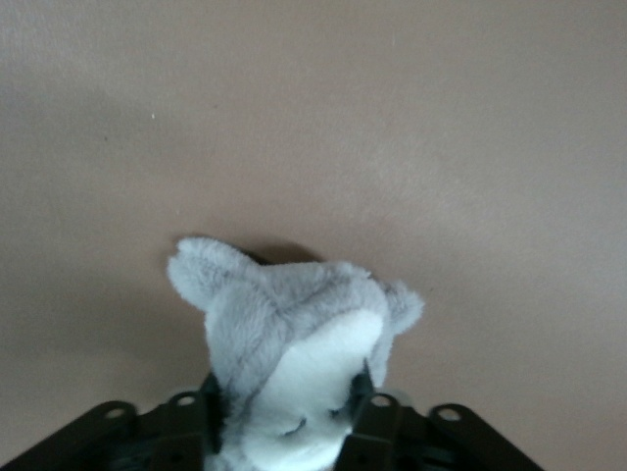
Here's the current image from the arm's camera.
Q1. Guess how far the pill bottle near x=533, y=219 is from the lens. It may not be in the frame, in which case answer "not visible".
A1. not visible

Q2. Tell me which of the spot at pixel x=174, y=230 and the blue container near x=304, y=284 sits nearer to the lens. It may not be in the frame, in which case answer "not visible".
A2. not visible

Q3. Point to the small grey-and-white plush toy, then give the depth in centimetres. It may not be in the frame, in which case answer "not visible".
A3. x=294, y=363, 13.1 centimetres

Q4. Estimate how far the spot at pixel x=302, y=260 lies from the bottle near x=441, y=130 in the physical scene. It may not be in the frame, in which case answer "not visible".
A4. not visible

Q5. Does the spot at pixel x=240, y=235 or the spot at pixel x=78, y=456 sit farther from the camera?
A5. the spot at pixel x=240, y=235

